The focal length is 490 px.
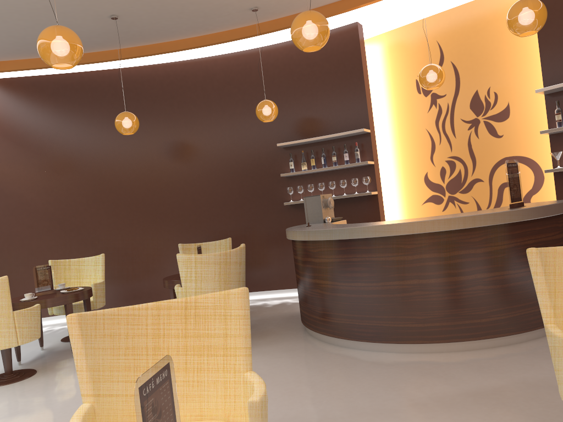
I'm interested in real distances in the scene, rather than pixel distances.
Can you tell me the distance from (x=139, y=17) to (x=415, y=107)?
13.2 ft

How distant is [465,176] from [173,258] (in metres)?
4.50

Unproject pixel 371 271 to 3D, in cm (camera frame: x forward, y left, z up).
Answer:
(416, -77, -51)

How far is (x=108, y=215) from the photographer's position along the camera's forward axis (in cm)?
757

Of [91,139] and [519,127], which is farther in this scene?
[91,139]

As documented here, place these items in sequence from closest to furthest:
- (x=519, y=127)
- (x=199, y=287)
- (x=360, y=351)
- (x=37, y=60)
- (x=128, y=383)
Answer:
(x=128, y=383) < (x=360, y=351) < (x=199, y=287) < (x=519, y=127) < (x=37, y=60)

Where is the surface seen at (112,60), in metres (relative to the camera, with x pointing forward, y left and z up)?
(7.38, 2.55, 2.28)

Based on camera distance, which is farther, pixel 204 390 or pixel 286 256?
pixel 286 256

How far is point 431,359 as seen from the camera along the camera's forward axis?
12.7ft

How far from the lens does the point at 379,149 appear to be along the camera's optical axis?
25.0 feet

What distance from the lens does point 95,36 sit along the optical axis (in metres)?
6.75

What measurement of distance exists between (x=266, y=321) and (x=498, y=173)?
143 inches

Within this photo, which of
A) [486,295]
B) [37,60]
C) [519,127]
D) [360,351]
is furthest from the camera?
[37,60]

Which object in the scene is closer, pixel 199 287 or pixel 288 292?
pixel 199 287

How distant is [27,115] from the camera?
7455 mm

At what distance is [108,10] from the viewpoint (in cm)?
598

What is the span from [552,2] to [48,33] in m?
5.02

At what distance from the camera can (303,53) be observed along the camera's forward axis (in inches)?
283

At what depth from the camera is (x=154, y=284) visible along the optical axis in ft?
25.0

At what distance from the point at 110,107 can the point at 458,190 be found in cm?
537

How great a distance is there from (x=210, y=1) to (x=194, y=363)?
203 inches

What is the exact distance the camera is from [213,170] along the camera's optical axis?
7569 millimetres

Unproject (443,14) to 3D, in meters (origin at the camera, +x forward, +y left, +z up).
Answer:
(6.80, -2.27, 2.74)
